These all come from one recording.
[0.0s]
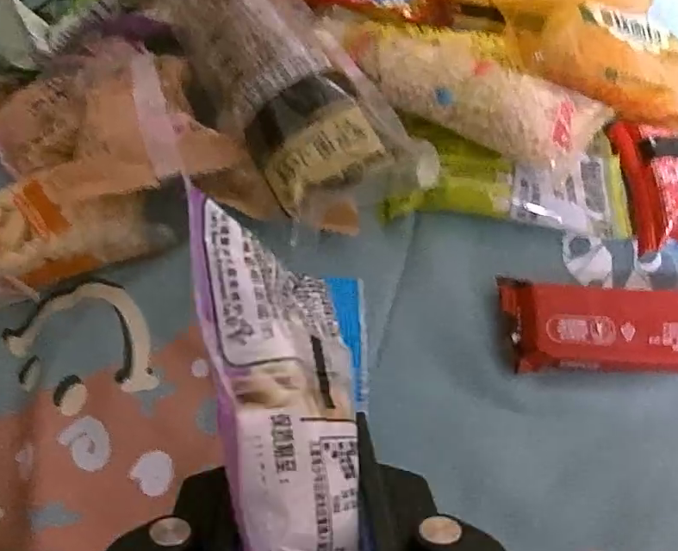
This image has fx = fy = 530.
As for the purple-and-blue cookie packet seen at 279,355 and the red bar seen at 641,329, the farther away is the red bar.
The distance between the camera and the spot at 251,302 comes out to 9 cm.
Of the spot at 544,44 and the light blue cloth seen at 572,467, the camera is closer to the light blue cloth seen at 572,467.
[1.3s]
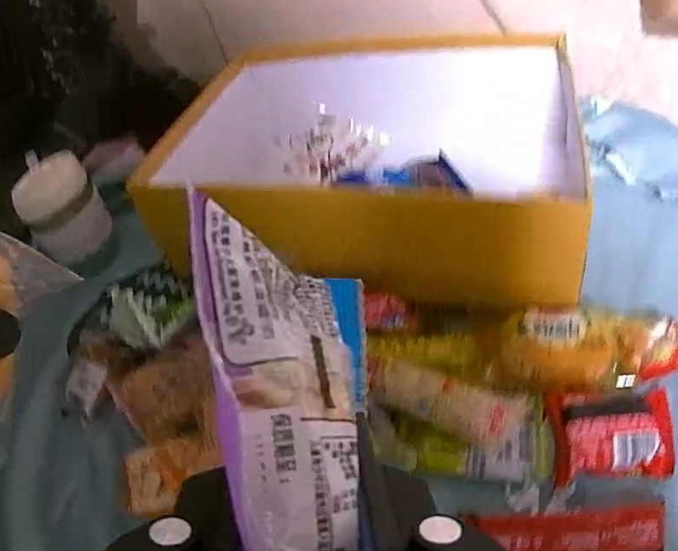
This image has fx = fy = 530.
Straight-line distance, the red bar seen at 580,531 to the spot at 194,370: 28 cm.
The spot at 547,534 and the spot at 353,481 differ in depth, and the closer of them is the spot at 353,481.
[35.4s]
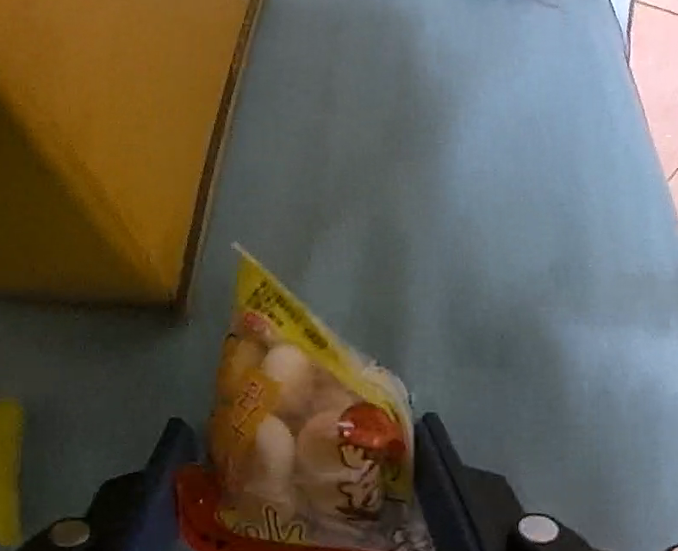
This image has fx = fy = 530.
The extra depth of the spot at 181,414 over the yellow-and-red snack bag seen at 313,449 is 3 cm.
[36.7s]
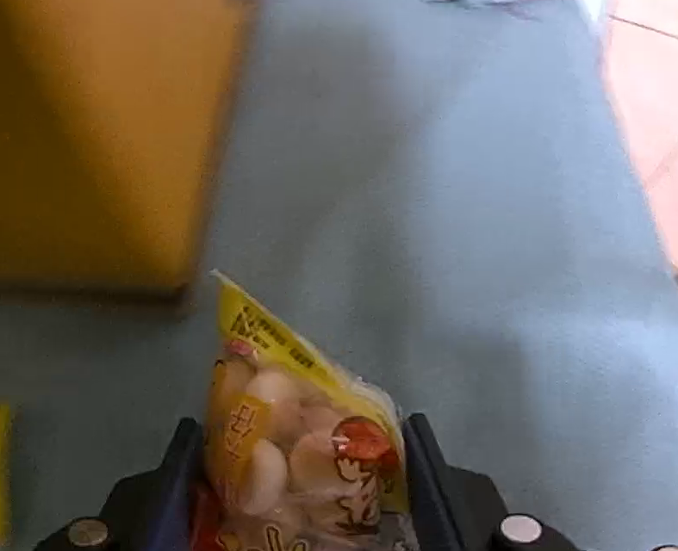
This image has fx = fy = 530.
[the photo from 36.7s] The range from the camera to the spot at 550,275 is 15 cm.
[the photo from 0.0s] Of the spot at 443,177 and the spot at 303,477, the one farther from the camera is the spot at 443,177.
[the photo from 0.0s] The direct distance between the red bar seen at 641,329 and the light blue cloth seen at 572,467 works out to 5 cm.
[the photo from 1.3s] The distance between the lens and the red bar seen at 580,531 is 25 cm.
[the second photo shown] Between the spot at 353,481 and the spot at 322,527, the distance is 1 cm.
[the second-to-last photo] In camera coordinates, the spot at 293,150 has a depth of 16 cm.
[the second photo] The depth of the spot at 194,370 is 37 cm.
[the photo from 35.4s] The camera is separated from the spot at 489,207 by 15 cm.
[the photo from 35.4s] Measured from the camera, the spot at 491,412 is 12 cm away.
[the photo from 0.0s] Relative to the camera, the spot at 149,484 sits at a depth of 17 cm.
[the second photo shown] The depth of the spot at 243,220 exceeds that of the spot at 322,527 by 28 cm.
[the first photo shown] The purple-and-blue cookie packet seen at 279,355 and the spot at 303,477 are 2 cm apart.
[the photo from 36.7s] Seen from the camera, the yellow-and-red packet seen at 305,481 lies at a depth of 10 cm.
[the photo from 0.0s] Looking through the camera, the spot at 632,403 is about 16 cm away.
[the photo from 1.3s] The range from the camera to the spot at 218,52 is 59 cm.
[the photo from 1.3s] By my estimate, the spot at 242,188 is 34 cm from the camera.
